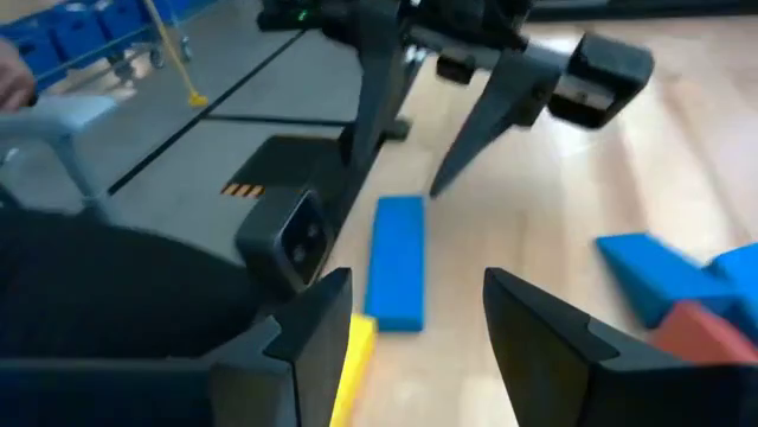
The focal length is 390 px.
Would pushing the red block at [695, 336] to the right, as seen from the camera, move it toward the blue block at [396, 267]?
Answer:
No.
Packing a shelf left to right in the order shown in the photo, does the blue block at [396, 267] go in before or after the red block at [695, 336]?
Answer:
Before.
